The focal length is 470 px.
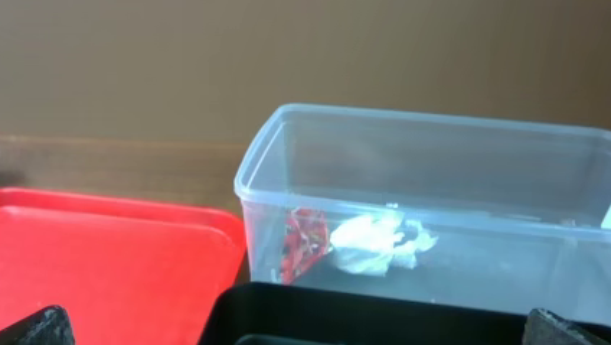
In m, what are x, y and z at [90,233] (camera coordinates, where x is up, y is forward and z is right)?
(-0.056, 0.434, -0.202)

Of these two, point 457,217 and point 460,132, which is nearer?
point 457,217

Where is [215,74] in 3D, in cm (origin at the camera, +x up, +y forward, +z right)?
(12.4, 58.6, -11.4)

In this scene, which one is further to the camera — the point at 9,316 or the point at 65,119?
the point at 65,119

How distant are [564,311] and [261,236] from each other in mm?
212

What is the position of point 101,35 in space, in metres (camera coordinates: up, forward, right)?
(0.169, 0.566, -0.252)

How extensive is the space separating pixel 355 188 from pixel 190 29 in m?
0.278

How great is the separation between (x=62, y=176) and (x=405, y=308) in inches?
16.41

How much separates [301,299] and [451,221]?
0.113 metres

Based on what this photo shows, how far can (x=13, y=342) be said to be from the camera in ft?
0.248

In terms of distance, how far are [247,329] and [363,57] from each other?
36.6cm

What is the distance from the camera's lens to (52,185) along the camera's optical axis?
514 millimetres

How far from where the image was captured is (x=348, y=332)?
1.066ft

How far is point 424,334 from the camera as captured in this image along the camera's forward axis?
1.046 ft

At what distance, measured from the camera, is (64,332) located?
0.300 ft

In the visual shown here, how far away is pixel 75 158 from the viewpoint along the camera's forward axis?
57.3 cm

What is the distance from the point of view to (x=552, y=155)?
43.2cm

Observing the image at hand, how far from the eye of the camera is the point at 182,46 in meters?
0.571

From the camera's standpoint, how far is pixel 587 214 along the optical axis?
0.451 meters

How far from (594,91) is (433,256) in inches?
16.56

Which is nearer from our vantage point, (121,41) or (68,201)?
(68,201)

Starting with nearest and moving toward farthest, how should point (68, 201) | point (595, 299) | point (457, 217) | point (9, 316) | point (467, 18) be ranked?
point (457, 217)
point (595, 299)
point (9, 316)
point (68, 201)
point (467, 18)

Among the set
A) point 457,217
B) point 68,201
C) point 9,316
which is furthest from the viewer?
point 68,201
